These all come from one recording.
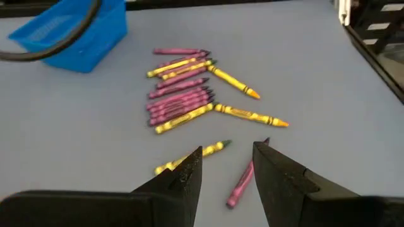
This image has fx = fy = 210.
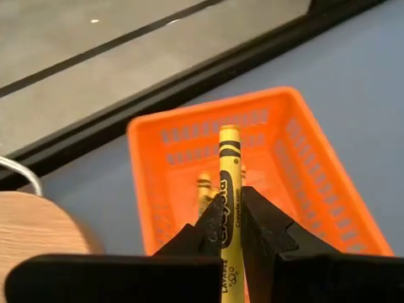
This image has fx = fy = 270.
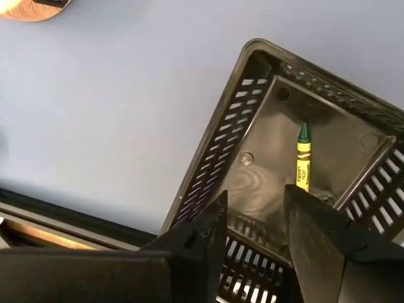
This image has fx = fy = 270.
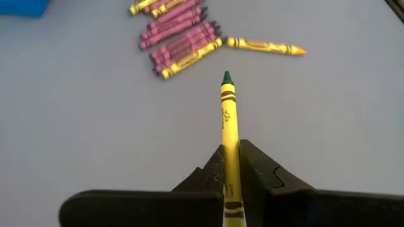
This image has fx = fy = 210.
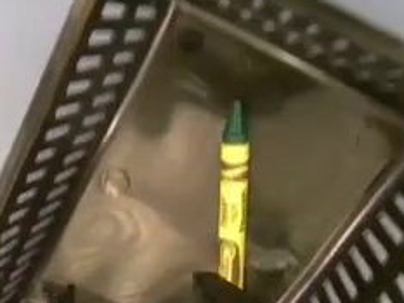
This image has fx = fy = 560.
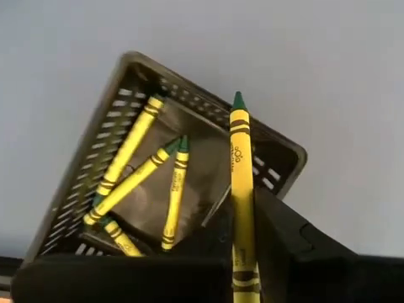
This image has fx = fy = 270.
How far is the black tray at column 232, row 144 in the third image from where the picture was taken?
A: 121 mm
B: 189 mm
B
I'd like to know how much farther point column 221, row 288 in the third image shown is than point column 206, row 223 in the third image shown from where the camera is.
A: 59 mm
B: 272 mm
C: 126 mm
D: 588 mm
C
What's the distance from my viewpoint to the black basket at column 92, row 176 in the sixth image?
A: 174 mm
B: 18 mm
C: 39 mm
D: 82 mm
A
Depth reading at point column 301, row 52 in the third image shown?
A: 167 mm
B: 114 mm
A
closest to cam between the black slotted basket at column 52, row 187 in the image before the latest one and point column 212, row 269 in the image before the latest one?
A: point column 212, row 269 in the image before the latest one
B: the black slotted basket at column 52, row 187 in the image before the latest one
B
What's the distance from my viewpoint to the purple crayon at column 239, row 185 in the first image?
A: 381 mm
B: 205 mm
B
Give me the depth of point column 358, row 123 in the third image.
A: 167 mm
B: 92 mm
A
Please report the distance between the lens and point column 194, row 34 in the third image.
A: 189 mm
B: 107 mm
A
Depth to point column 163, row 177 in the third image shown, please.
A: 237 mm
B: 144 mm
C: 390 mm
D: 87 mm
A
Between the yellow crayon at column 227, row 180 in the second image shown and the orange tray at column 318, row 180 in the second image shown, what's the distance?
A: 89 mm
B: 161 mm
A
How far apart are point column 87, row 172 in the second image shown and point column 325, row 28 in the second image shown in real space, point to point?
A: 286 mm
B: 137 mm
A
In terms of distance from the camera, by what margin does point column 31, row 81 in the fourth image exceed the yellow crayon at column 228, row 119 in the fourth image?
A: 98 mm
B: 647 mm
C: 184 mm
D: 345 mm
A
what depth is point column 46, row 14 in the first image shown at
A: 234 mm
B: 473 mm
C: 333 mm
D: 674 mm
C
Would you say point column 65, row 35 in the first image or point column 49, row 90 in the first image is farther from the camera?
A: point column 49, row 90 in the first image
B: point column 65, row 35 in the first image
B
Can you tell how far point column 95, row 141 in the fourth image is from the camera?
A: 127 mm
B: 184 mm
B
